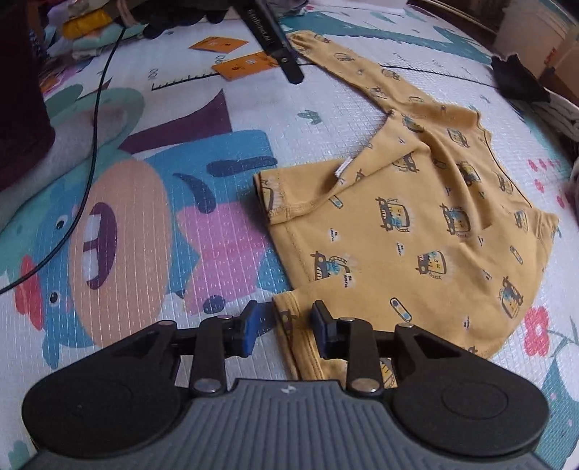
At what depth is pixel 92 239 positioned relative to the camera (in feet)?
0.600

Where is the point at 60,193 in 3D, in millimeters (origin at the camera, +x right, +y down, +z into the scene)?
(-232, -52, 202)

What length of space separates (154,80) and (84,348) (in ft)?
1.097

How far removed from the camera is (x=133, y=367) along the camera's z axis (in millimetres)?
57

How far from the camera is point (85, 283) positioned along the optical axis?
0.167m

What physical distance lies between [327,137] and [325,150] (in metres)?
0.020

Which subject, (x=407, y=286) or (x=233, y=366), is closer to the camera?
(x=233, y=366)

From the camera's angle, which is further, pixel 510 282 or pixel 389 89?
pixel 389 89

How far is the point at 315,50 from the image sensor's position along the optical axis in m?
0.330

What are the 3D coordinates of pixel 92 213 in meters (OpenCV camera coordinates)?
(-0.172, -0.027, 0.194)

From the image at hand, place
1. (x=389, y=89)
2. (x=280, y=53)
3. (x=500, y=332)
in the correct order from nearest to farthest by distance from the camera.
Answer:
1. (x=500, y=332)
2. (x=280, y=53)
3. (x=389, y=89)

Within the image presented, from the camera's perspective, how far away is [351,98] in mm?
279

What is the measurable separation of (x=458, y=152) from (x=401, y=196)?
0.398 feet

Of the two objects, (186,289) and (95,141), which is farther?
(95,141)

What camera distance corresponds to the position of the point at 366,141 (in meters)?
0.246

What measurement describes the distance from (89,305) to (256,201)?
0.155 m

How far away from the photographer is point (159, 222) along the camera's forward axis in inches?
7.62

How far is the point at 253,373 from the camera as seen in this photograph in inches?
6.00

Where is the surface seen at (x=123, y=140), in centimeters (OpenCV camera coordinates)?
(-17.3, -11.0, 23.3)

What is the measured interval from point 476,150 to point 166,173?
1.153ft

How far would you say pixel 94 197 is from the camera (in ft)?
0.657

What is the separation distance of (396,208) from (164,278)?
188 mm

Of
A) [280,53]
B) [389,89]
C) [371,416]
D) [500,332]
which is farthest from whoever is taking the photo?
[389,89]
